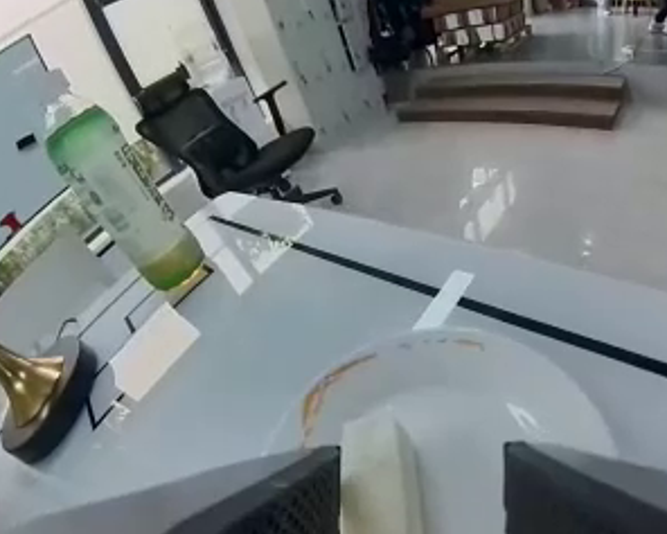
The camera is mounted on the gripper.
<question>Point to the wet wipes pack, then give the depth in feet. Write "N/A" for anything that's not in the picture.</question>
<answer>N/A</answer>
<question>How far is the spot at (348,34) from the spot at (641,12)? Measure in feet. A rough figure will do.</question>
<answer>15 feet.</answer>
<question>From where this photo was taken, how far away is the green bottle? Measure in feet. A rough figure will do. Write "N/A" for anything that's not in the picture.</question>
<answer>1 foot.</answer>
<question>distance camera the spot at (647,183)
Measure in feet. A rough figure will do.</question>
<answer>4 feet.</answer>
